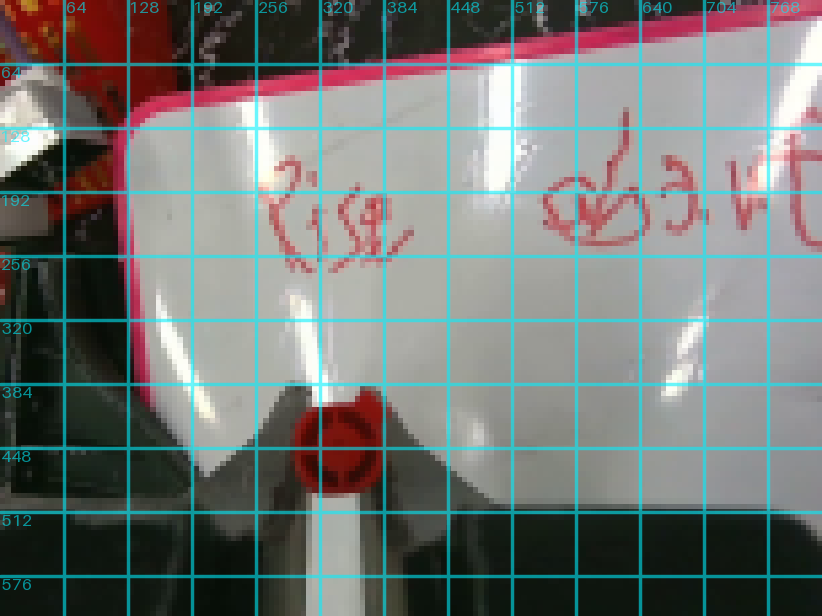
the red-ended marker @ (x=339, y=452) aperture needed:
1.3 cm
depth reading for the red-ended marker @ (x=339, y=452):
9.2 cm
